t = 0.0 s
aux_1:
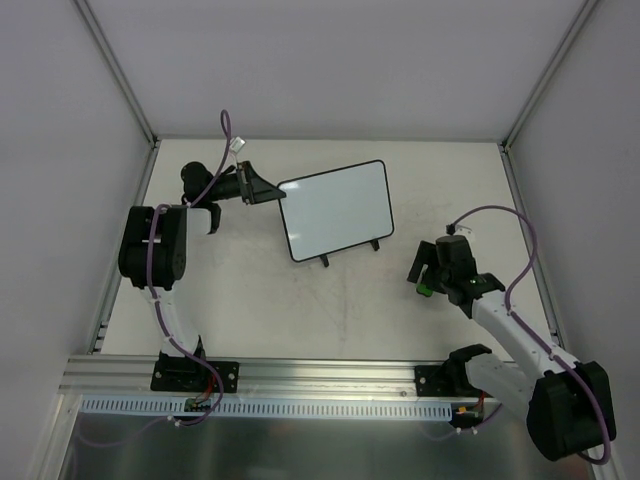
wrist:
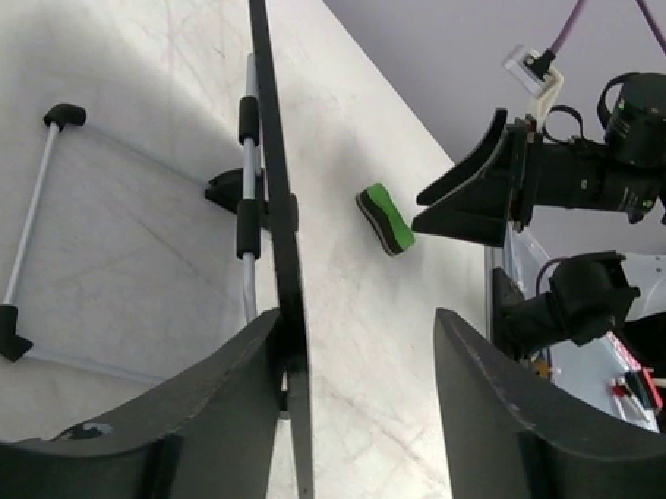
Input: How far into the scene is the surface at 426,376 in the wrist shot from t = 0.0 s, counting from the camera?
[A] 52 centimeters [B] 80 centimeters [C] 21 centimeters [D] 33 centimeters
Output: A
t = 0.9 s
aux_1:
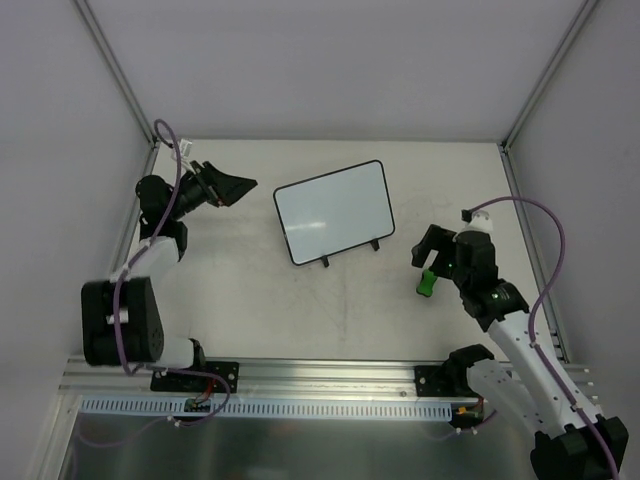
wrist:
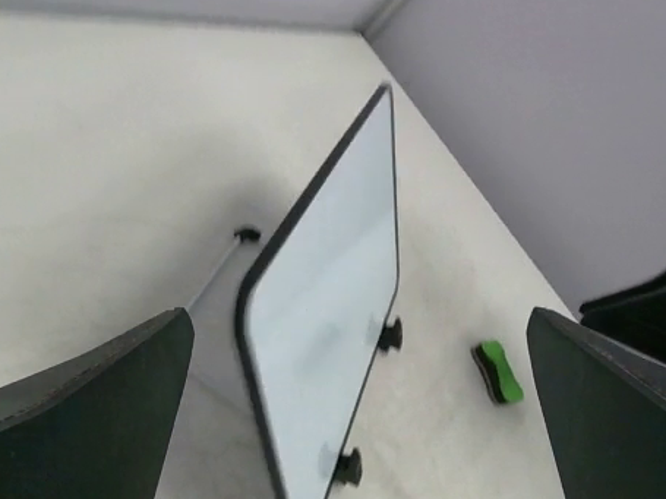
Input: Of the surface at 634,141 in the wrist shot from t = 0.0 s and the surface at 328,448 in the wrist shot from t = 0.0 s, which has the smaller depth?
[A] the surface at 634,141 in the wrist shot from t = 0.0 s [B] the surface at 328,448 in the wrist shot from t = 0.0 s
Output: B
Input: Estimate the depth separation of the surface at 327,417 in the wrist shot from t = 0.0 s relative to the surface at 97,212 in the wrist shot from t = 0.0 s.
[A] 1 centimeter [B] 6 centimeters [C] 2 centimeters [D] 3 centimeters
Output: B
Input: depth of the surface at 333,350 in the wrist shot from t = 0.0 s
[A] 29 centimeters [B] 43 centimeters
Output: B
